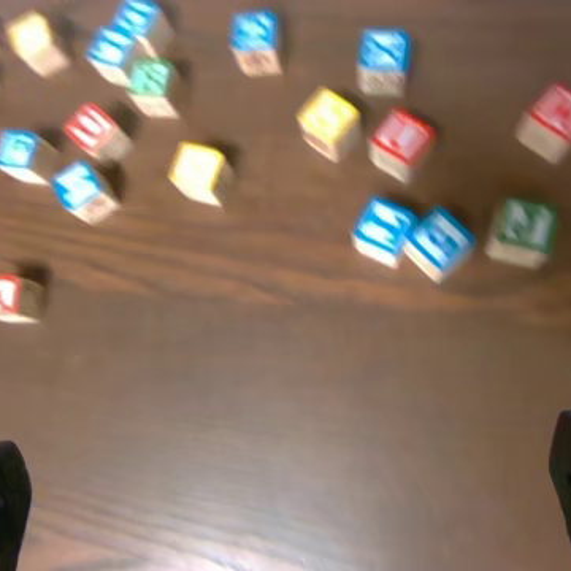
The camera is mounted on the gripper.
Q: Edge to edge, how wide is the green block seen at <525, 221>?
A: 32 mm
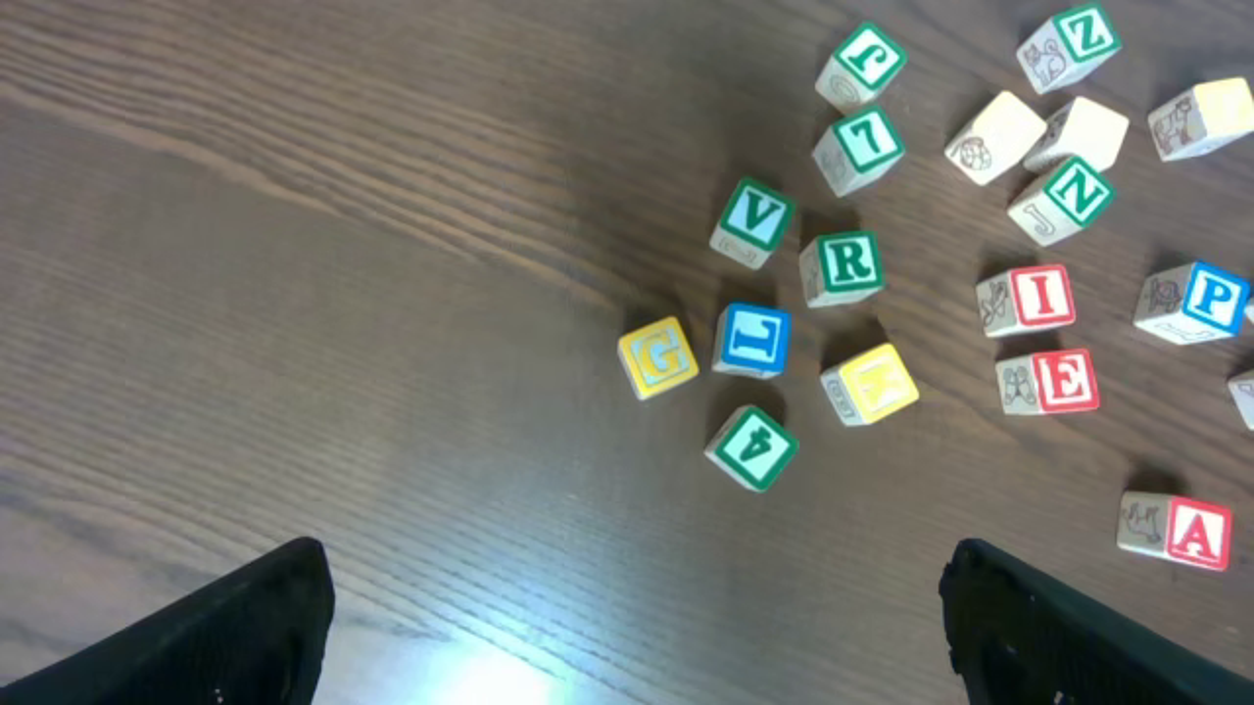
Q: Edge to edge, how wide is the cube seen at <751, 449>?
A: 34 mm
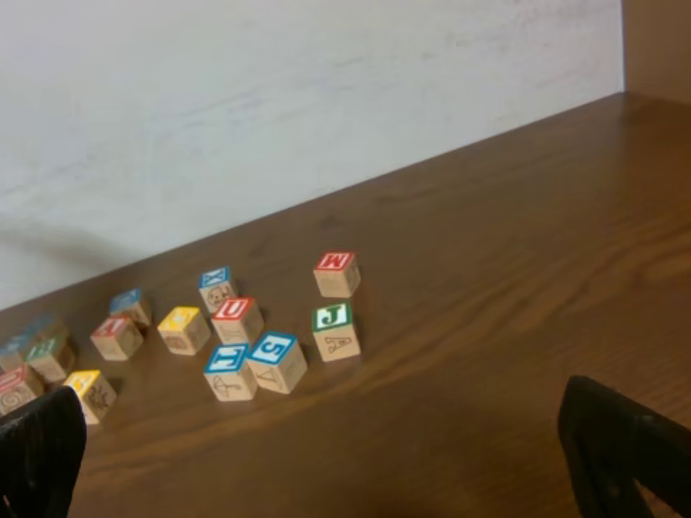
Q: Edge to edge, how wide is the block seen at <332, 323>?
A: 30 mm
